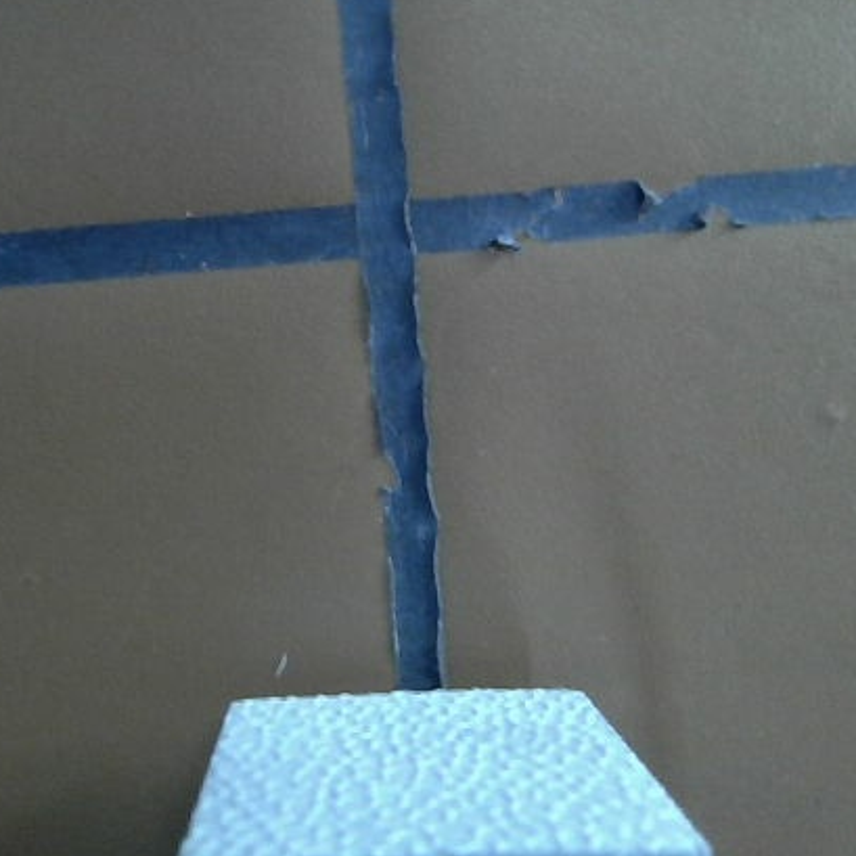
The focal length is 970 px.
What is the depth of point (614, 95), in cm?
17.6
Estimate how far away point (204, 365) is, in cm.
17.4
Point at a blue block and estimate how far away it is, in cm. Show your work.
Position in the image: (501, 798)
Edges: (199, 799), (670, 799)
Size in pixels = 670 - 199 = 471 px
Real size ≈ 5.7 cm
Depth = focal length * real size / size in pixels = 970 * 5.7 / 471 = 11.7 cm
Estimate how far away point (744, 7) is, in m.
0.18
